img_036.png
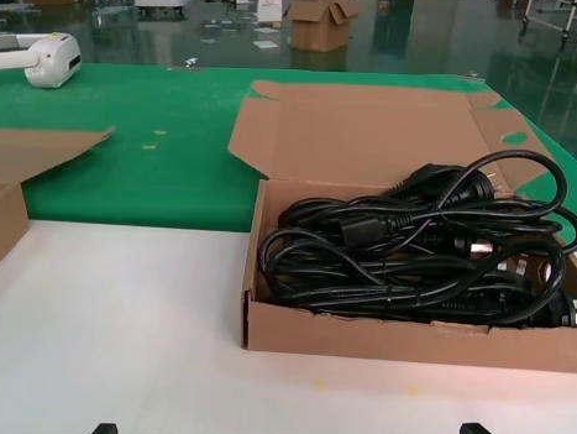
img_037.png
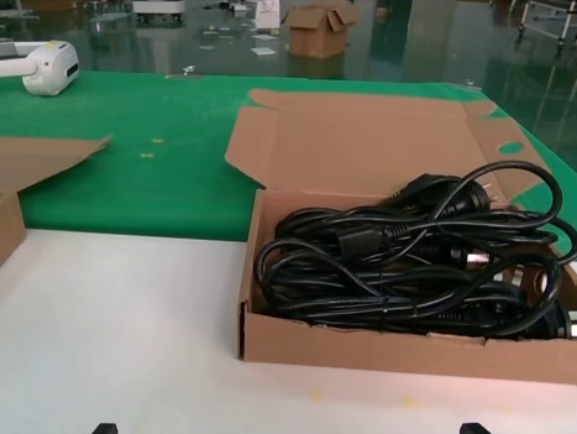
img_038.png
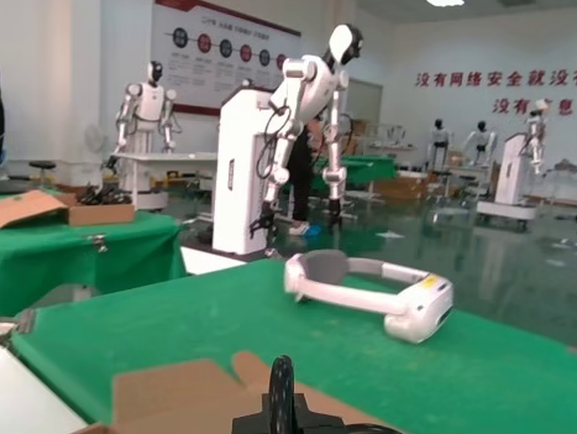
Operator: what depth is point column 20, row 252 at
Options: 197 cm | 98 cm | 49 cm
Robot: 98 cm
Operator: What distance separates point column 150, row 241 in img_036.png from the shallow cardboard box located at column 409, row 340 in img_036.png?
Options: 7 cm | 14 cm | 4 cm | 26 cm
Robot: 26 cm
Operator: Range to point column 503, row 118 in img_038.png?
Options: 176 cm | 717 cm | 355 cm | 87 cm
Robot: 717 cm
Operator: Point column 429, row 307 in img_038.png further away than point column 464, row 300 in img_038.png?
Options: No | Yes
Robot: No
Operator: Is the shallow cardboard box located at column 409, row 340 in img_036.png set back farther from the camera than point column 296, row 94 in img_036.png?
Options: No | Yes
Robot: No
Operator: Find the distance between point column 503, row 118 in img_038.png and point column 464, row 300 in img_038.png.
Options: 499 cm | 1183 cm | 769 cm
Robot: 499 cm
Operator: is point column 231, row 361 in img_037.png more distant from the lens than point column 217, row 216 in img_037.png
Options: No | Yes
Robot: No
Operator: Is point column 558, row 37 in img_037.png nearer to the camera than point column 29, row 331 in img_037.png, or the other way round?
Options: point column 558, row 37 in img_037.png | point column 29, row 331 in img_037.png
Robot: point column 29, row 331 in img_037.png
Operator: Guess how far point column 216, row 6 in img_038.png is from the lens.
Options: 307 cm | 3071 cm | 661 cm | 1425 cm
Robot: 661 cm
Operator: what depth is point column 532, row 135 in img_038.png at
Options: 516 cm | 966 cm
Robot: 516 cm
